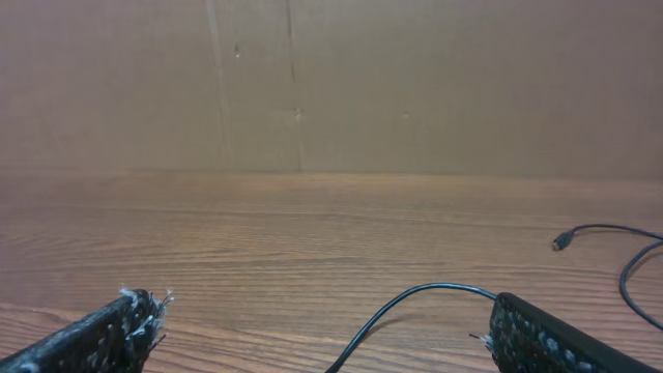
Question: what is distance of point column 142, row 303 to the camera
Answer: Approx. 8.6 cm

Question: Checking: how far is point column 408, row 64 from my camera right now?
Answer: Approx. 54.7 cm

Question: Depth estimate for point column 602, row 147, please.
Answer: Approx. 54.8 cm

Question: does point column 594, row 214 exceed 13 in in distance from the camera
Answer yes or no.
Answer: Yes

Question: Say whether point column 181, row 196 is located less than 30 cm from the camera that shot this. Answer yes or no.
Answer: No

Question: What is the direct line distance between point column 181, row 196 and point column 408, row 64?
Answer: Approx. 44.7 cm

